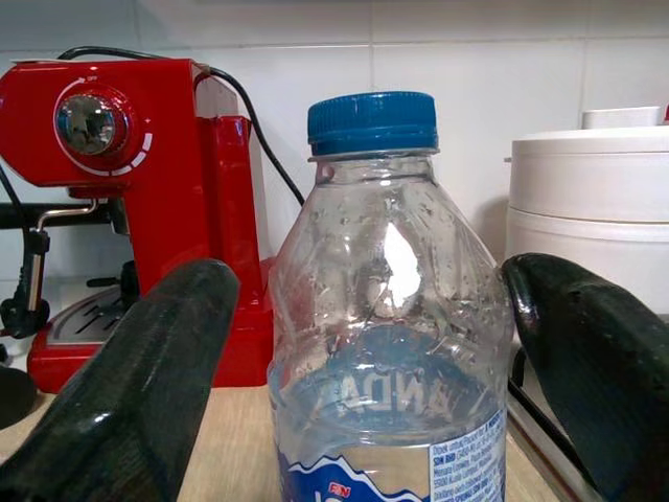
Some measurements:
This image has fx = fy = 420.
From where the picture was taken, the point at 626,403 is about 0.06 m away.
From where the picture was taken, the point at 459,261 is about 0.09 m away.
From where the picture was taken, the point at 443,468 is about 0.09 m away.
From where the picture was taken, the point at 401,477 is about 0.09 m away.
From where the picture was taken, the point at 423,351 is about 0.09 m away.
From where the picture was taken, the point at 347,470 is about 0.09 m away.
